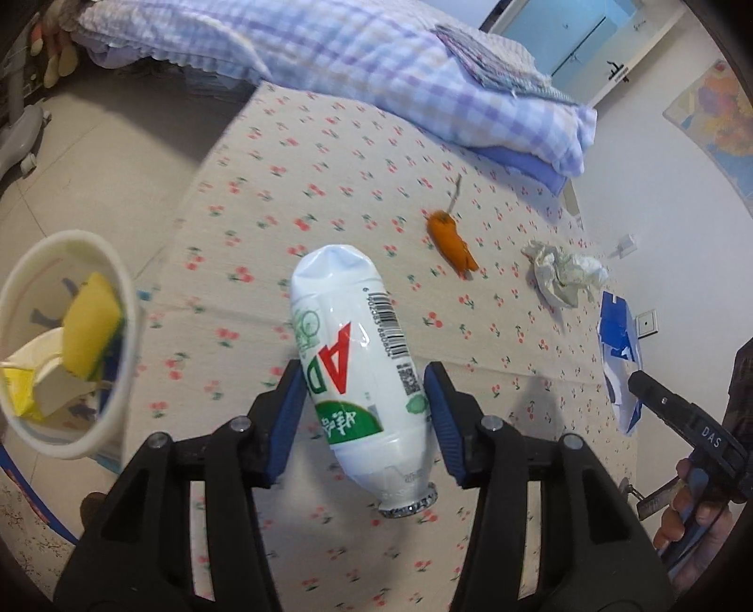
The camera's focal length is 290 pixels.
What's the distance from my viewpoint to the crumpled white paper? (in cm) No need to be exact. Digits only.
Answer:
28
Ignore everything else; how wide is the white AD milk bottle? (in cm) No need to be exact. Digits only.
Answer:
4
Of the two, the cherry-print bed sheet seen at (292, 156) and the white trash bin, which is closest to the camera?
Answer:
white trash bin
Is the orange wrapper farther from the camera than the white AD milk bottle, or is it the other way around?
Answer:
orange wrapper
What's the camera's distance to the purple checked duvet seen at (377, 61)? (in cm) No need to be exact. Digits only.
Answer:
31
